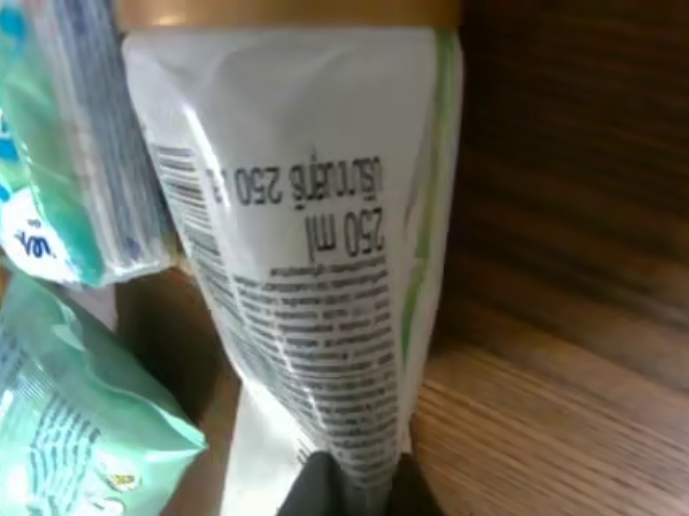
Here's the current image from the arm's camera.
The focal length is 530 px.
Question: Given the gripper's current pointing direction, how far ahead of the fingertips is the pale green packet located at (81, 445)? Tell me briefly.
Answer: 42 mm along the approach axis.

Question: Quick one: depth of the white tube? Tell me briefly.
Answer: Maybe 65 mm.

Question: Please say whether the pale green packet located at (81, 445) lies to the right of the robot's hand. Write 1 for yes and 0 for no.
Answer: 0

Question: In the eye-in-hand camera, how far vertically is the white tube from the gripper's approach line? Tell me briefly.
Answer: 63 mm up in the wrist view.

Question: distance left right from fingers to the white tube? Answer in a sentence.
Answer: It comes to 7 mm left.

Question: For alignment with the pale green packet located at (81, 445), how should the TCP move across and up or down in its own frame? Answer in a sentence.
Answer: The gripper should go 78 mm left and 29 mm down.

